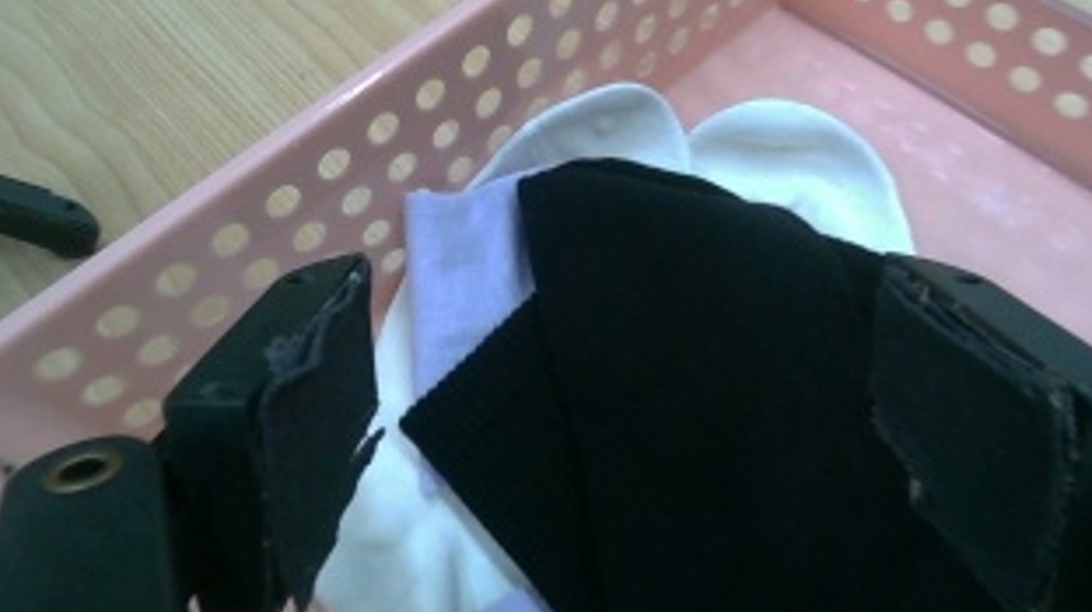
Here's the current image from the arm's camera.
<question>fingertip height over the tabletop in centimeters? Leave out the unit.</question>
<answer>11.0</answer>
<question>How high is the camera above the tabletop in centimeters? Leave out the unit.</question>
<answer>21.1</answer>
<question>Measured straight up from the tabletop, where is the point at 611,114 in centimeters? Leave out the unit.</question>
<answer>3.0</answer>
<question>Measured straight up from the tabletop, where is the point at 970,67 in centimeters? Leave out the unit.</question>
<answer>1.7</answer>
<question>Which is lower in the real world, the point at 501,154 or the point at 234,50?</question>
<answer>point at 234,50</answer>
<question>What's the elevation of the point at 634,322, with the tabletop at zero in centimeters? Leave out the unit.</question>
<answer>2.0</answer>
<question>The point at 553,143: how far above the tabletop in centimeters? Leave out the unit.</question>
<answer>3.0</answer>
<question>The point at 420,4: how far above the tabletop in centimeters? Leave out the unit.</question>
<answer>0.0</answer>
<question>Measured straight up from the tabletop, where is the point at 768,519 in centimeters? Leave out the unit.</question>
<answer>1.5</answer>
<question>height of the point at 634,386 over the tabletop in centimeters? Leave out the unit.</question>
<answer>1.8</answer>
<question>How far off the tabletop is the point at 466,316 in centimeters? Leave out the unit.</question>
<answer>2.6</answer>
